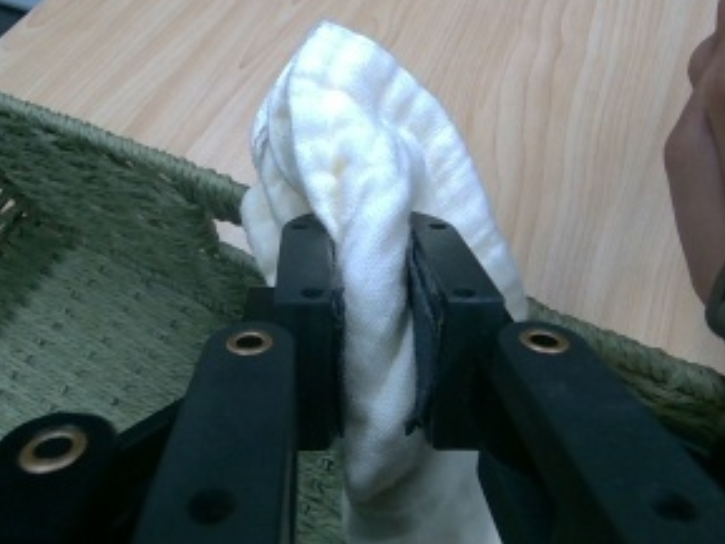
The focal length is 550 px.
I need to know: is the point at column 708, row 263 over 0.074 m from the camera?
Yes
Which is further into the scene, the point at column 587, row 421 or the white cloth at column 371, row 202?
The white cloth at column 371, row 202
